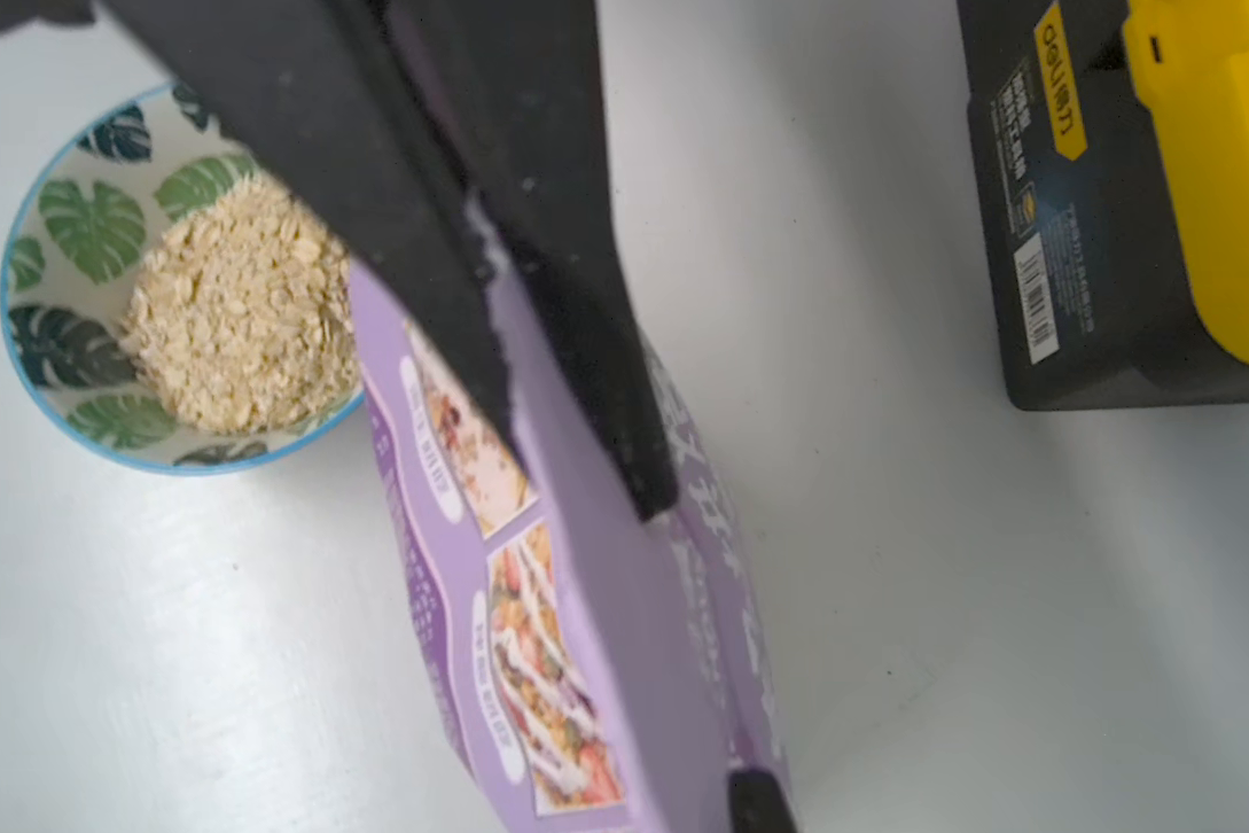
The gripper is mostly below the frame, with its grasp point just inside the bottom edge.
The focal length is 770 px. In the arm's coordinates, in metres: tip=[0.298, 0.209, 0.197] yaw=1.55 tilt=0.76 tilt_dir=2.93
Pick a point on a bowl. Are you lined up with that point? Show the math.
Bowl: pixel (45, 357)
Where the gripper would land if lowered vertically: (627, 674)
Error right in the image ≈ -0.178 m
Error up in the image ≈ 0.086 m
Image right, in the arm's axes = (cos(yaw), sin(yaw)) = (cos(1.55), sin(1.55)) = (0.021, 1.000)
Image up, in the arm's axes = (-sin(yaw), cos(yaw)) = (-1.000, 0.021)
Move = error right * image right + error up * image up = -0.178 * (0.021, 1.000) + 0.086 * (-1.000, 0.021) = (-0.090, -0.176) m
Target = tip + move = (0.298, 0.209) + (-0.090, -0.176) = (0.208, 0.033) m
Distance to move = sqrt((-0.090)^2 + (-0.176)^2) = 0.198 m
Lined up (within 0.02 m)? 0.198 >= 0.02, so no
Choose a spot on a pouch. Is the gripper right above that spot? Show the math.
Pouch: pixel (587, 644)
Where the gripper would land if lowered vertically: (627, 674)
Error right in the image ≈ -0.018 m
Error up in the image ≈ 0.020 m
Image right, in the arm's axes = (cos(yaw), sin(yaw)) = (cos(1.55), sin(1.55)) = (0.021, 1.000)
Image up, in the arm's axes = (-sin(yaw), cos(yaw)) = (-1.000, 0.021)
Move = error right * image right + error up * image up = -0.018 * (0.021, 1.000) + 0.020 * (-1.000, 0.021) = (-0.020, -0.018) m
Target = tip + move = (0.298, 0.209) + (-0.020, -0.018) = (0.278, 0.191) m
Distance to move = sqrt((-0.020)^2 + (-0.018)^2) = 0.027 m
Lined up (within 0.02 m)? 0.027 >= 0.02, so no
